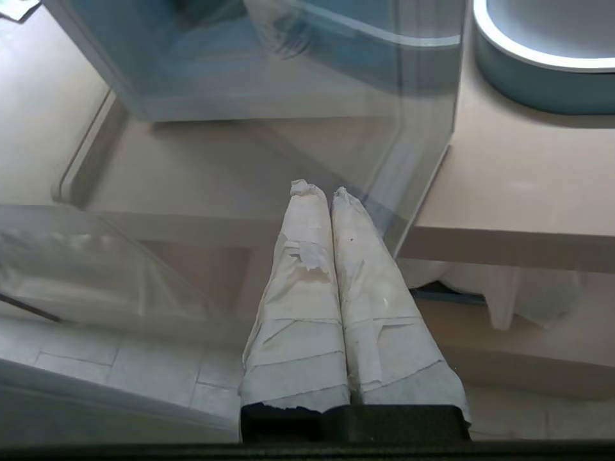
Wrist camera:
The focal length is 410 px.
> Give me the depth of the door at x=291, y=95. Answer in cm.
44.7cm
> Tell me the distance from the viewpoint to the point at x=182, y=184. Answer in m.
0.490m
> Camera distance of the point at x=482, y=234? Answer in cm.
39.0cm
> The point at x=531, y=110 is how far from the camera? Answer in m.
0.426m
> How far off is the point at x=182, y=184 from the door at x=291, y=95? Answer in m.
0.165m
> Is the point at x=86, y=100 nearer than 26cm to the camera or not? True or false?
false
